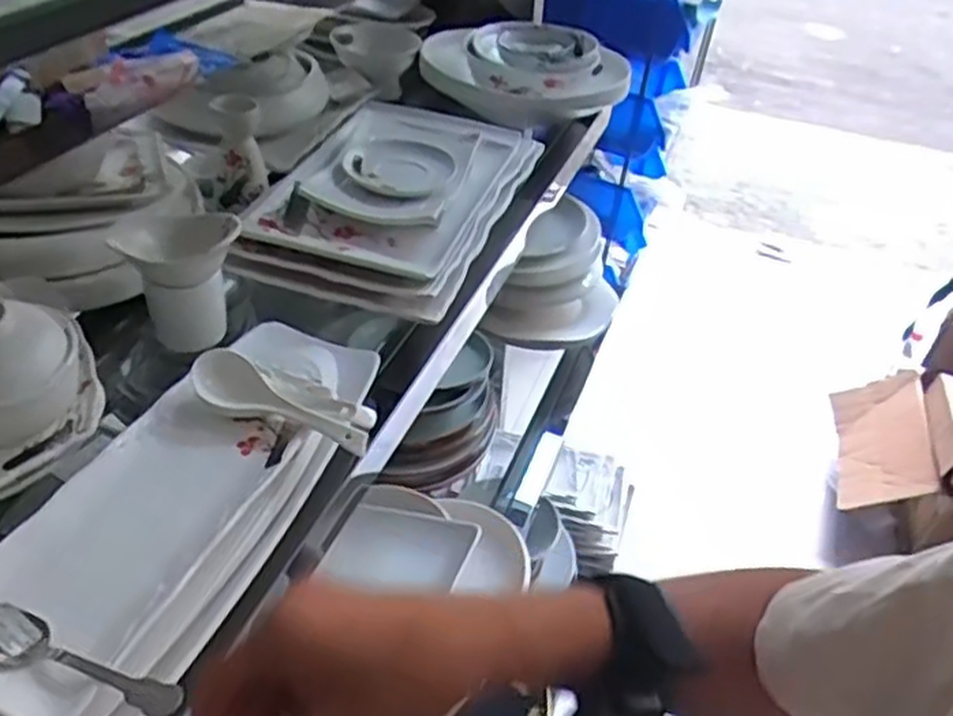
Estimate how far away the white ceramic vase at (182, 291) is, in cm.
75.0
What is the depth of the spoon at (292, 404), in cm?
60.1
